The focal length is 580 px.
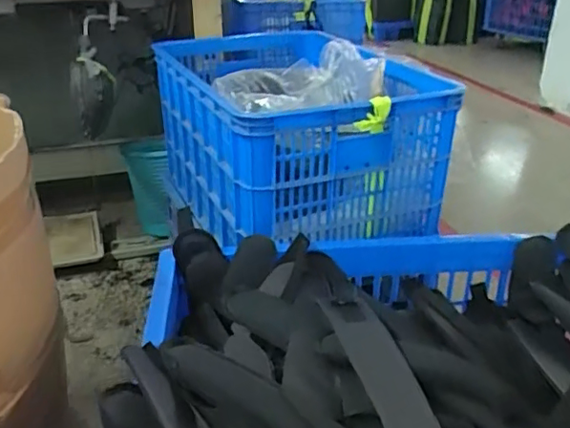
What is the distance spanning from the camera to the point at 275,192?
2.960ft

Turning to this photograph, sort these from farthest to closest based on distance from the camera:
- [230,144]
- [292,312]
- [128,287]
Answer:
[128,287]
[230,144]
[292,312]

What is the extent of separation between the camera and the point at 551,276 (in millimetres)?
912

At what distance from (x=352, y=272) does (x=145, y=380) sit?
0.410 metres

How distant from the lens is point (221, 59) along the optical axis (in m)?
1.378

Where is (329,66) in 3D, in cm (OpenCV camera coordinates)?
(8.6, -28.2, 111.0)

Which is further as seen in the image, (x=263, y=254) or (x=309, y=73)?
(x=309, y=73)

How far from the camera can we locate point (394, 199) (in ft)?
3.276

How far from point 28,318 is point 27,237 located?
0.094 m

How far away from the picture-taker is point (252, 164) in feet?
2.898

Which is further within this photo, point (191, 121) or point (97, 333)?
point (97, 333)

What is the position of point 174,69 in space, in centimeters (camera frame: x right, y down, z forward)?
(-21.9, -28.6, 114.9)

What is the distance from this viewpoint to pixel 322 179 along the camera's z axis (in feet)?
2.976

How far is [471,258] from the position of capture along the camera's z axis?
0.893 meters

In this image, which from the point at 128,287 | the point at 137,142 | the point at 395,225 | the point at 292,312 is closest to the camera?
the point at 292,312

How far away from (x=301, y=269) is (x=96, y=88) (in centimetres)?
75.8

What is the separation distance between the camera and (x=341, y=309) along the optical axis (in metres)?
0.767

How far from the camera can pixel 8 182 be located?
62.6cm

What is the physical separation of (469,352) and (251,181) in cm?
39.7

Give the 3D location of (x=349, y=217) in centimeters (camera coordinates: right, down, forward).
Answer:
(11.0, 0.6, 98.4)

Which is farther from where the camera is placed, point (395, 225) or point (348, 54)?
point (348, 54)

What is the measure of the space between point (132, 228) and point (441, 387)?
1166 mm

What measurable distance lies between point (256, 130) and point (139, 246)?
2.885ft
